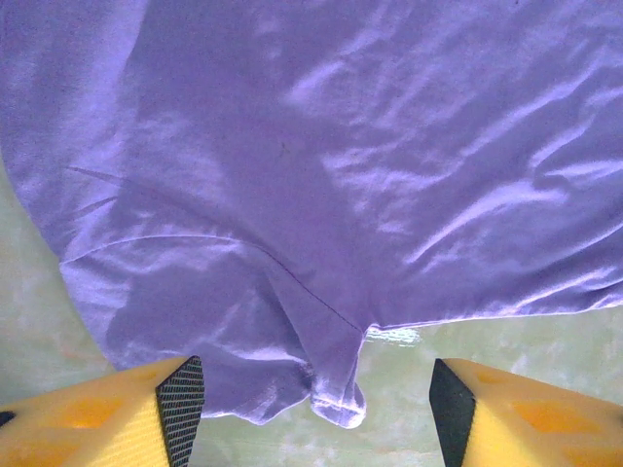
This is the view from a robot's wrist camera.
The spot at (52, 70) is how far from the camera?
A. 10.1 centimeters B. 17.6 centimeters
B. 17.6 centimeters
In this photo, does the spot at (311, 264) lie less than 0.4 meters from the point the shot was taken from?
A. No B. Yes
B. Yes
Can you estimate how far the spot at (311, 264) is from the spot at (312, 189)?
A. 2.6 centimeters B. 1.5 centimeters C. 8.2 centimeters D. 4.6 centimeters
D. 4.6 centimeters
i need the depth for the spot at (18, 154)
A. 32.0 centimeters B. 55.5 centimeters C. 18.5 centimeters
C. 18.5 centimeters
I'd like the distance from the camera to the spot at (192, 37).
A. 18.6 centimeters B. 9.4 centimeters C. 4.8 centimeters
A. 18.6 centimeters
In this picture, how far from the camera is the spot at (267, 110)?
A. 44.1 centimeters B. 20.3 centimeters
B. 20.3 centimeters
